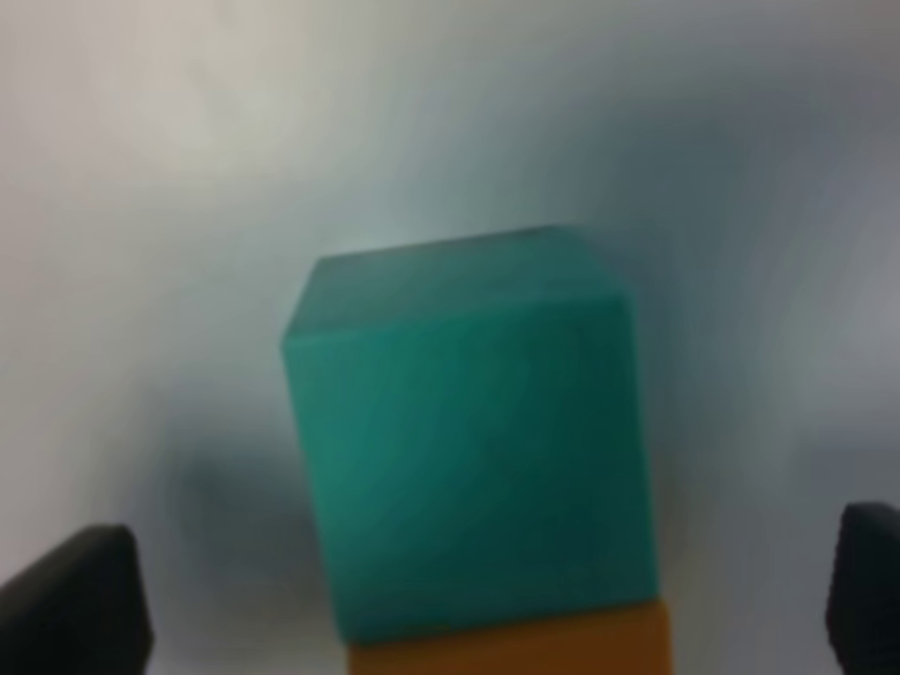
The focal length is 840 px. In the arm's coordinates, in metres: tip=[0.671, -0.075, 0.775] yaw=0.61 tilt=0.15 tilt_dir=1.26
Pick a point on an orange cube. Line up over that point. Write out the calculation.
Orange cube: pixel (513, 650)
Going straight down, the gripper lands at: (480, 560)
Offset right in the picture ≈ 0.002 m
Offset up in the picture ≈ -0.006 m
Picture right, in the arm's axes = (cos(yaw), sin(yaw)) = (cos(0.61), sin(0.61)) = (0.820, 0.573)
Picture up, in the arm's axes = (-sin(yaw), cos(yaw)) = (-0.573, 0.820)
Move = offset right × picture right + offset up × picture up = 0.002 × (0.820, 0.573) + (-0.006) × (-0.573, 0.820) = (0.005, -0.004) m
New position = tip + move = (0.671, -0.075) + (0.005, -0.004) = (0.676, -0.079) m
Distance to move = √(0.005² + (-0.004)²) = 0.006 m
Lined up before the move (within 0.02 m)? 0.006 < 0.02, so yes
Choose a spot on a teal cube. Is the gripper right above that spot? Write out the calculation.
Teal cube: pixel (471, 436)
Going straight down, the gripper lands at: (480, 560)
Offset right in the picture ≈ -0.003 m
Offset up in the picture ≈ 0.023 m
Picture right, in the arm's axes = (cos(yaw), sin(yaw)) = (cos(0.61), sin(0.61)) = (0.820, 0.573)
Picture up, in the arm's axes = (-sin(yaw), cos(yaw)) = (-0.573, 0.820)
Move = offset right × picture right + offset up × picture up = -0.003 × (0.820, 0.573) + 0.023 × (-0.573, 0.820) = (-0.016, 0.017) m
New position = tip + move = (0.671, -0.075) + (-0.016, 0.017) = (0.655, -0.058) m
Distance to move = √((-0.016)² + 0.017²) = 0.023 m
Lined up (within 0.02 m)? 0.023 ≥ 0.02, so no
